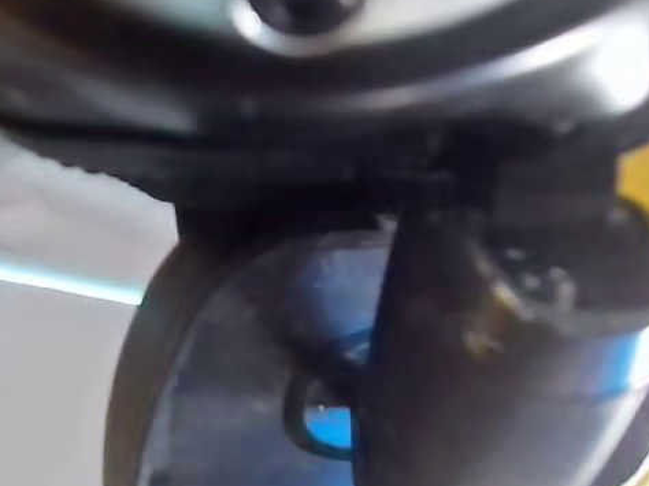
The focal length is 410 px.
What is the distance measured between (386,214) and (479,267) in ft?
0.09

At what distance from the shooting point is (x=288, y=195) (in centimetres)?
7.1

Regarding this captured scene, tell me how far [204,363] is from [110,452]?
0.096ft

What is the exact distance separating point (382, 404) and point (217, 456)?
4.5 cm

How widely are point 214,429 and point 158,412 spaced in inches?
0.57

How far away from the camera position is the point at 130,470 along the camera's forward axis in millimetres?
75

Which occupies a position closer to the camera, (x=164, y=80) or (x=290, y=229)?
(x=164, y=80)

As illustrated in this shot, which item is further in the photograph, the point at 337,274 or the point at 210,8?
the point at 337,274

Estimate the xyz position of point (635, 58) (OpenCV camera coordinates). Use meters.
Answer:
(0.033, -0.020, 0.048)

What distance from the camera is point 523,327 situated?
47 millimetres

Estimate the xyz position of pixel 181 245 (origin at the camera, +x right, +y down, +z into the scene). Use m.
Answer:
(-0.029, 0.001, 0.083)

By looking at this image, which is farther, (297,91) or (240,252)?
(240,252)

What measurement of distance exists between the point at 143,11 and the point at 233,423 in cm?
7.4

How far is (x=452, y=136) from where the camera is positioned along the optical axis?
0.173 ft

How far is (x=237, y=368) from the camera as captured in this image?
81 mm

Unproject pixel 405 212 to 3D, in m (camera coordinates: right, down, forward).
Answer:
(0.012, -0.004, 0.061)

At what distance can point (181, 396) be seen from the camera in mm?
77

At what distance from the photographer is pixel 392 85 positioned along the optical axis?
1.93 inches

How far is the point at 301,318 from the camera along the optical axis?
0.271ft

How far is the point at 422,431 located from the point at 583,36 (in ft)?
0.17

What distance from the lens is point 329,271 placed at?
0.08 meters
